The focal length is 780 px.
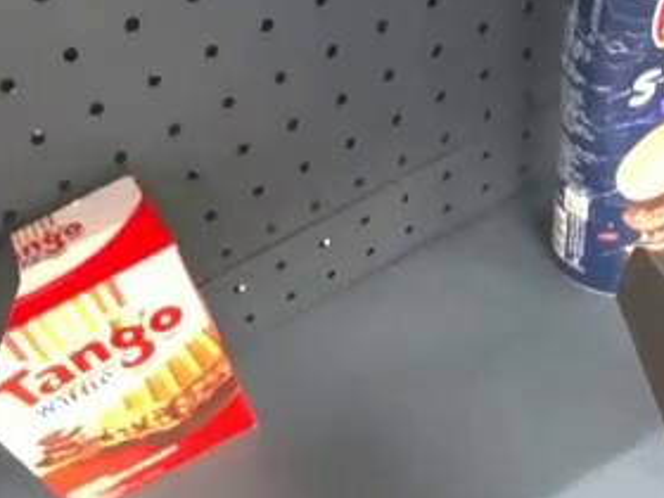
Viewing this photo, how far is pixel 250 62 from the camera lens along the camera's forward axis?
32.3cm

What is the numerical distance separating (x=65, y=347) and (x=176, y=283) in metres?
0.049

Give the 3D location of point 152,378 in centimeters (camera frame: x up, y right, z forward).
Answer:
(-5.5, -7.7, 32.4)

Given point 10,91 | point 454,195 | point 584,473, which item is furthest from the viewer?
point 454,195

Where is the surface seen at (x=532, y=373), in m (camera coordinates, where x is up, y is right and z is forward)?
(-0.061, 0.097, 0.386)

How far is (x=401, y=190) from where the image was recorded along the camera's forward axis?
16.36 inches

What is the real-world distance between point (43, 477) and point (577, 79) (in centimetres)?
28.3

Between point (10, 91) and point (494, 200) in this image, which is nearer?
point (10, 91)

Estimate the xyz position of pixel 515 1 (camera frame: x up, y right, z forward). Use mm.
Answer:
(114, 83, 378)

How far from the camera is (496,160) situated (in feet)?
1.438

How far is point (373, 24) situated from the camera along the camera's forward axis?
34.4 cm

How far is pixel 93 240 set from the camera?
0.286 meters

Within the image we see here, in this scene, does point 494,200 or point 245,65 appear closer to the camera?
point 245,65

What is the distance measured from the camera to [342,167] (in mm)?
384

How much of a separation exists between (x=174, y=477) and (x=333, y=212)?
156mm

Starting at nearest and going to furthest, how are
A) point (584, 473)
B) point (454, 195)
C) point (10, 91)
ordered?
point (10, 91) → point (584, 473) → point (454, 195)

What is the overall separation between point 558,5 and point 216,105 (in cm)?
17.9

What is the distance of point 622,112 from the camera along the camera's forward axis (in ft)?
1.075

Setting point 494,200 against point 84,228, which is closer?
point 84,228

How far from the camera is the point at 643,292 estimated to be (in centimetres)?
12.0

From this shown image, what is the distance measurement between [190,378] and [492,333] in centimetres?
15.8

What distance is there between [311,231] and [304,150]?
0.162ft

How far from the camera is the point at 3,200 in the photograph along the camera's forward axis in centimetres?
30.1
